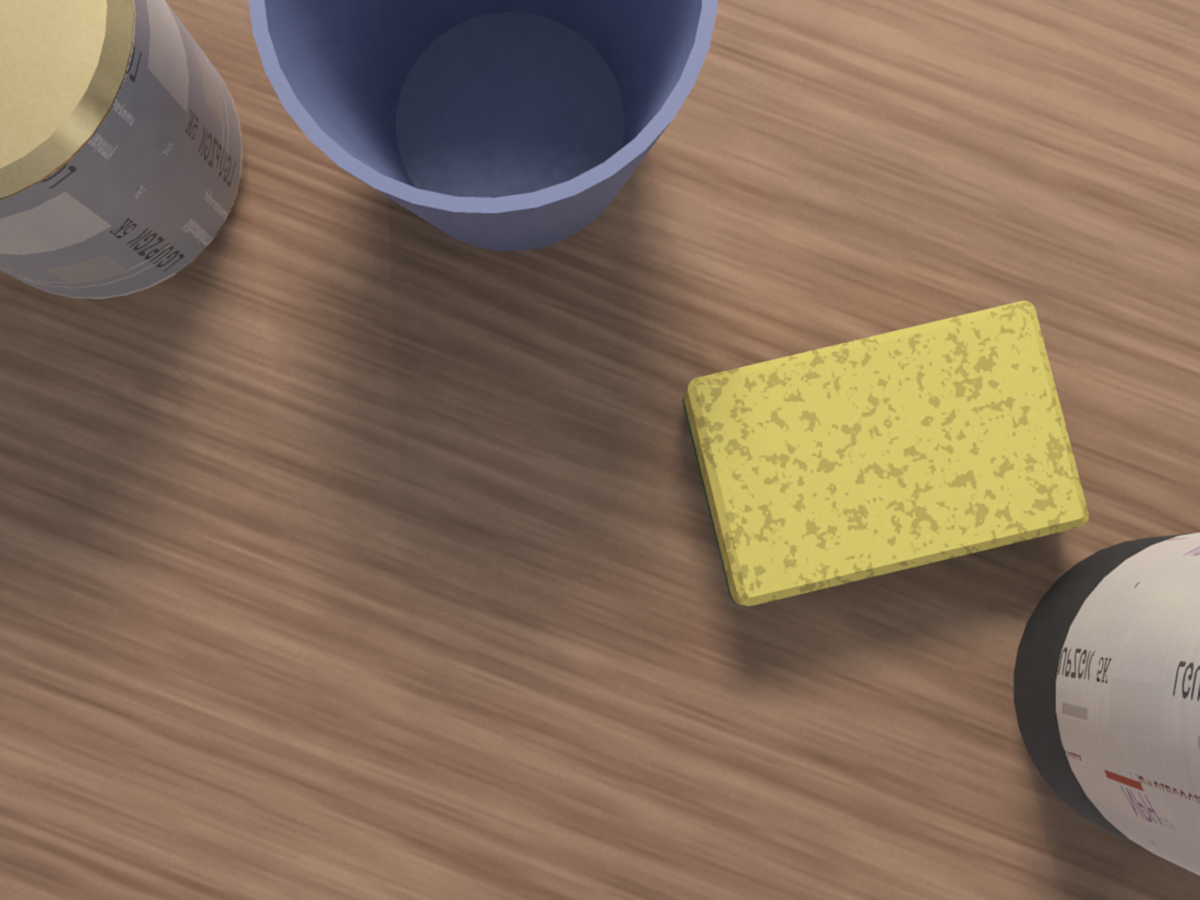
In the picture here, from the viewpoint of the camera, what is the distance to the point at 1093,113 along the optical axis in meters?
0.44

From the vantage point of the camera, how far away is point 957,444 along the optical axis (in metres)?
0.40

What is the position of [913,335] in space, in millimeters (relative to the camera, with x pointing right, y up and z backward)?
(74, 27, -403)

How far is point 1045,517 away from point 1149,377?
0.06 m

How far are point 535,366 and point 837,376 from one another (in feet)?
0.26

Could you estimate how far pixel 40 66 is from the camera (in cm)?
32.5

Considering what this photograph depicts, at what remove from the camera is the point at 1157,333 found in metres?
0.43

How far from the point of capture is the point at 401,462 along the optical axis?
42.9 centimetres

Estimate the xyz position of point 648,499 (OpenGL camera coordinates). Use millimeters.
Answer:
(12, -12, -428)

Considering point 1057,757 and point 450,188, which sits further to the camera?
point 450,188

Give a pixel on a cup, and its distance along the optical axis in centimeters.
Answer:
(486,100), 43.2 centimeters

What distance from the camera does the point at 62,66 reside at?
0.33 meters

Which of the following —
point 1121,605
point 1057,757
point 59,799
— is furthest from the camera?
point 59,799

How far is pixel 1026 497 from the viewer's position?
0.40 metres

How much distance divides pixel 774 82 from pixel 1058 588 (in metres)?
0.15

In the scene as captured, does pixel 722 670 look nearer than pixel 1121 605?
No

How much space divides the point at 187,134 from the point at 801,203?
154 mm

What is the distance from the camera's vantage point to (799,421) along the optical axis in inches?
15.79
